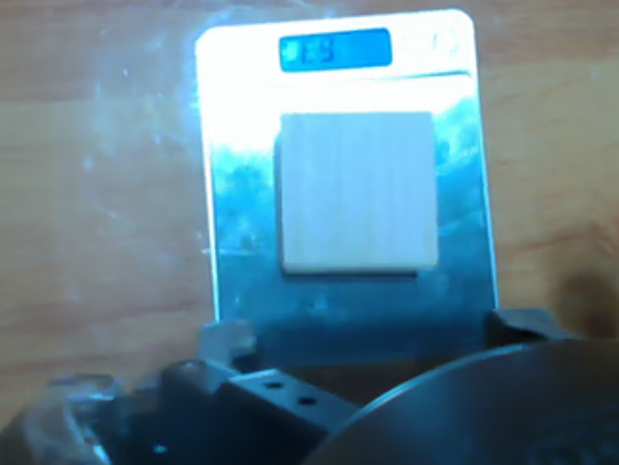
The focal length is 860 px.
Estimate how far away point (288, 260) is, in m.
0.269
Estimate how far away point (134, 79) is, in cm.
34.3
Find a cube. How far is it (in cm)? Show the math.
Pixel: (357, 189)
Edges: (356, 113), (356, 273)
Size in the image = 273 - 113 = 160 px
Actual size ~ 5.0 cm
Distance from the camera = focal length * actual size / size in the image = 860 * 5.0 / 160 = 26.9 cm
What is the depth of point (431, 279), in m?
0.320
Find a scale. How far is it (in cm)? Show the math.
Pixel: (235, 220)
Edges: (334, 19), (359, 363)
Size in the image = sqrt((359 - 334)**2 + (363 - 19)**2) = 345 px
Actual size ~ 13.0 cm
Distance from the camera = focal length * actual size / size in the image = 860 * 13.0 / 345 = 32.4 cm
